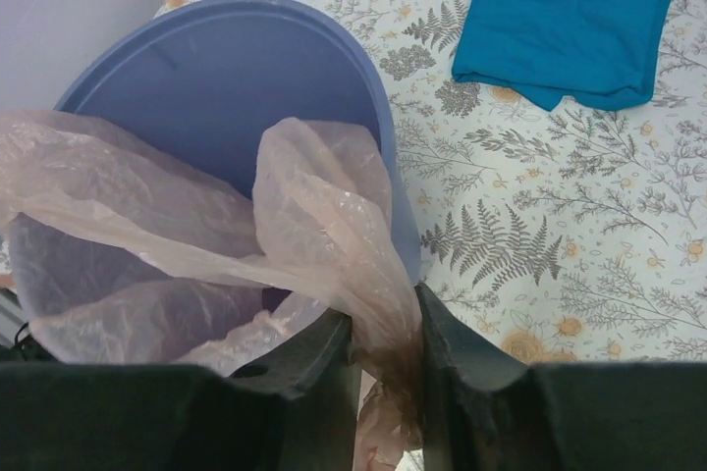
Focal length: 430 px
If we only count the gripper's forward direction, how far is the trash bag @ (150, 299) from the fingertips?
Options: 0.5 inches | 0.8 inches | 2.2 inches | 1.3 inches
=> 2.2 inches
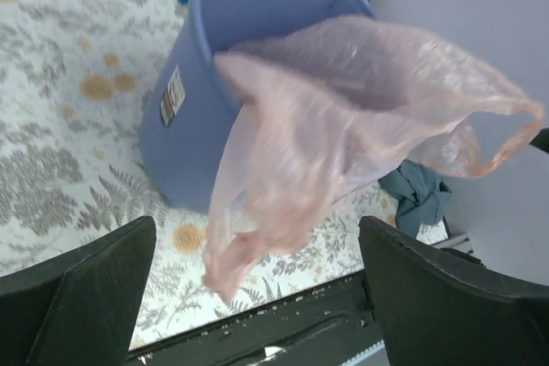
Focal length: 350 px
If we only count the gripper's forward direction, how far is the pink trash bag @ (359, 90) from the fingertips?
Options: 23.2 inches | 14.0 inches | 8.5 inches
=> 8.5 inches
